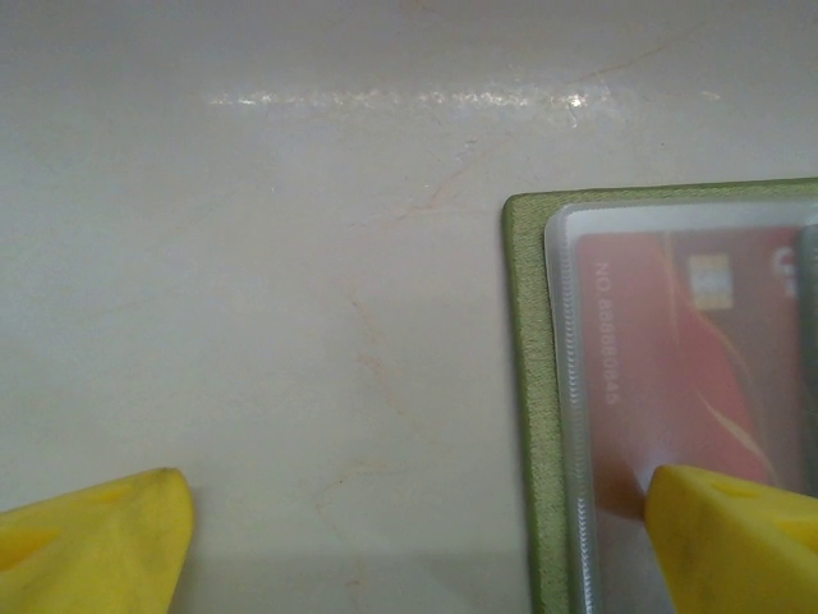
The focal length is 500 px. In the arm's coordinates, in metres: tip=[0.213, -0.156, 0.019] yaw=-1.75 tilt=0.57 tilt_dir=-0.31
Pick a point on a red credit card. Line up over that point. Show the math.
Red credit card: at (688, 312)
Spot straight below the gripper: (414, 483)
Offset right in the image ≈ 0.053 m
Offset up in the image ≈ 0.033 m
Image right, in the arm's axes = (cos(yaw), sin(yaw)) = (cos(-1.75), sin(-1.75)) = (-0.178, -0.984)
Image up, in the arm's axes = (-sin(yaw), cos(yaw)) = (0.984, -0.178)
Move = offset right × image right + offset up × image up = 0.053 × (-0.178, -0.984) + 0.033 × (0.984, -0.178) = (0.023, -0.058) m
Goal = tip + move = (0.213, -0.156) + (0.023, -0.058) = (0.236, -0.214) m
Distance to move = √(0.023² + (-0.058)²) = 0.062 m
Lined up already (within 0.02 m)? 0.062 ≥ 0.02, so no
